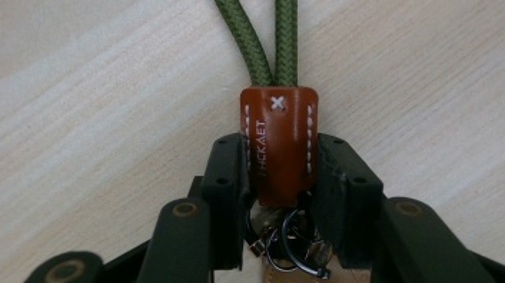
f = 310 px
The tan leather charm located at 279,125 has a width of 0.02 m.
